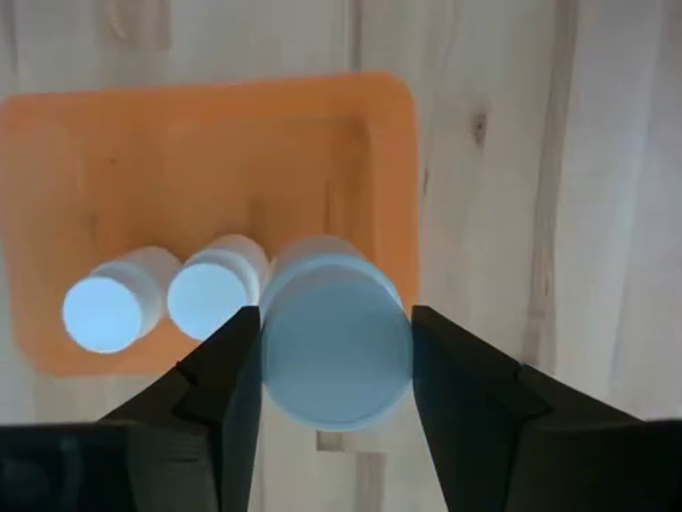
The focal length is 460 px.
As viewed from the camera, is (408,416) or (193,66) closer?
(193,66)

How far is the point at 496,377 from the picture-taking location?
73mm

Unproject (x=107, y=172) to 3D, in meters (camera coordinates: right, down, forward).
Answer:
(-0.134, -0.048, 0.255)

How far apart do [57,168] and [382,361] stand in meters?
0.236

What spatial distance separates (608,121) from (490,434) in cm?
26.0

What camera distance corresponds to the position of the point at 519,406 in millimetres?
65

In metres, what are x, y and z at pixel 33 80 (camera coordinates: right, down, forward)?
(-0.173, -0.099, 0.244)

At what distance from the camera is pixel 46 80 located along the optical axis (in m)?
0.245

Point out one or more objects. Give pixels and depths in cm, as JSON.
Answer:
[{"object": "basket", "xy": [205, 169], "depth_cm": 25.9}]

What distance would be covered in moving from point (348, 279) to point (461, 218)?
182mm

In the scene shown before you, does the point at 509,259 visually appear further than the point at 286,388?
Yes

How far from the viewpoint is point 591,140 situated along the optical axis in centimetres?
27.3

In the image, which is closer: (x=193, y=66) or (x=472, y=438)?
(x=472, y=438)

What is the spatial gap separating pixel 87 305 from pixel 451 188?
199 mm

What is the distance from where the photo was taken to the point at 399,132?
0.866ft

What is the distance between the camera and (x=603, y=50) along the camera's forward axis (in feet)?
0.870

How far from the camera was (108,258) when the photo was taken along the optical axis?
0.860ft

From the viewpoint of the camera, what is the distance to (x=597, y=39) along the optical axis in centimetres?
26.4
